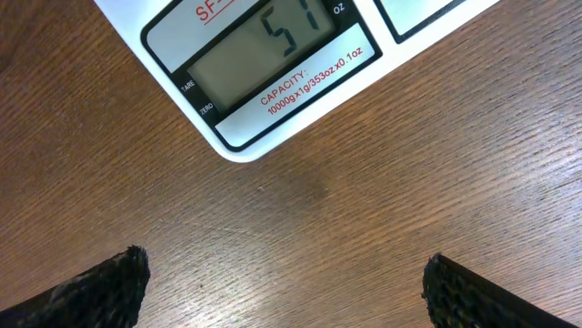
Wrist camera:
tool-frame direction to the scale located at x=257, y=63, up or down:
up
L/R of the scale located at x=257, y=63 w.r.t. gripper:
left
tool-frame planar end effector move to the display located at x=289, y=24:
0.0 inches right; 2.8 inches up
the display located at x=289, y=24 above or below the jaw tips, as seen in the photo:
above
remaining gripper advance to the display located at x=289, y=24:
1.6 inches
